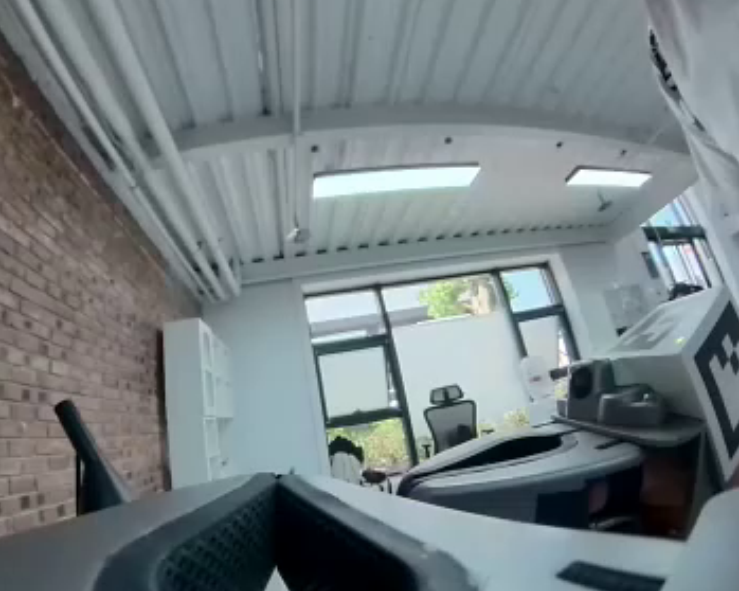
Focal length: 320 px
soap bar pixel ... No soap bar visible
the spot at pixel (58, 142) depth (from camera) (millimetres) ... 903
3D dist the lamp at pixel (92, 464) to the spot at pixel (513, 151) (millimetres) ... 3391
